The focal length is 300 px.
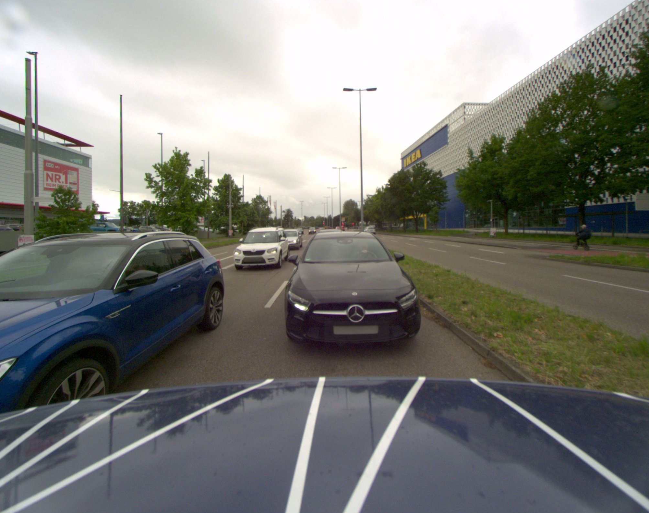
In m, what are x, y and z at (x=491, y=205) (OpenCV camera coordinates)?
(22.27, -6.92, 39.30)

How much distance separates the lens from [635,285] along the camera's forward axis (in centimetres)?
856

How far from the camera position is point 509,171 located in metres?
31.0

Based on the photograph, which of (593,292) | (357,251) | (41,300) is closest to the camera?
(41,300)

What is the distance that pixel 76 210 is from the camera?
17875 mm

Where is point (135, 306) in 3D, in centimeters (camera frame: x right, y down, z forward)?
(-179, 46, 281)

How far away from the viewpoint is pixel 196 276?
168 inches

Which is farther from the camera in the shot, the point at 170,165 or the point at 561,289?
the point at 170,165

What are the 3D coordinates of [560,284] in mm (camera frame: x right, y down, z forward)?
(6646, 753, 8498)

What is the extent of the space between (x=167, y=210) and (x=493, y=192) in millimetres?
39380

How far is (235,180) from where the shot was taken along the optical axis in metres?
47.0

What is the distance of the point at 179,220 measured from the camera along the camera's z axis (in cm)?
3357

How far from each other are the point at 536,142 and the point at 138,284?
116 ft

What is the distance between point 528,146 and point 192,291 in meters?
34.7

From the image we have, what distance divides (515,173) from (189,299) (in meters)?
34.9

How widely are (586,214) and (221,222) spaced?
159 feet

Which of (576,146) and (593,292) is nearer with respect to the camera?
(593,292)

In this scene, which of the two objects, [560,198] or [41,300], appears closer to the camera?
[41,300]

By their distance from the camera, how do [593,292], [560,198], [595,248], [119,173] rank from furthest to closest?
[560,198] > [119,173] > [595,248] > [593,292]

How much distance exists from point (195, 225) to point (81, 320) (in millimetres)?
32993

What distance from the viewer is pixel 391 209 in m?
70.0

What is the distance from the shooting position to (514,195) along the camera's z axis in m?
33.4

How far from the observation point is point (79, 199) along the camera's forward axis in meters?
18.4
